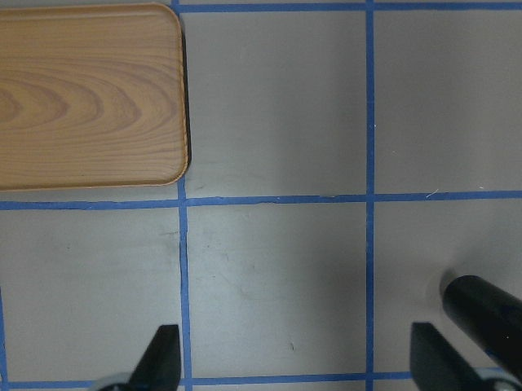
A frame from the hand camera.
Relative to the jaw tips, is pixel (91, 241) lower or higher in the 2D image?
higher
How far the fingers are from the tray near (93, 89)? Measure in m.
0.43m
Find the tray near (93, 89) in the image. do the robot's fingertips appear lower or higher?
lower
